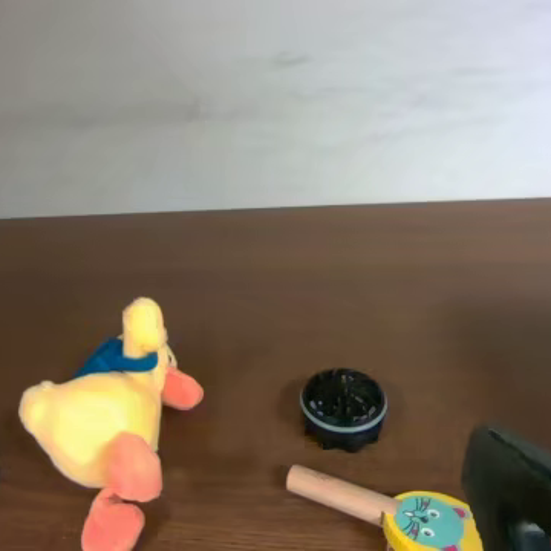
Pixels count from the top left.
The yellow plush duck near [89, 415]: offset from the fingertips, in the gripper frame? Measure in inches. 3.0in to the left; 4.4in down; 5.4in forward.
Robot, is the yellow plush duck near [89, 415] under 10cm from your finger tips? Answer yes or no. No.
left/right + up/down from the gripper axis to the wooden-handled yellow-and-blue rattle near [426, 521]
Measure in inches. 3.7in to the right; 5.4in down.
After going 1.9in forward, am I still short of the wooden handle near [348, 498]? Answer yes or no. Yes.
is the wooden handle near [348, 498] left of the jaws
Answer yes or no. No.
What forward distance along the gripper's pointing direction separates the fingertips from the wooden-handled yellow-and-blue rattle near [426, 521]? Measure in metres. 0.091m.
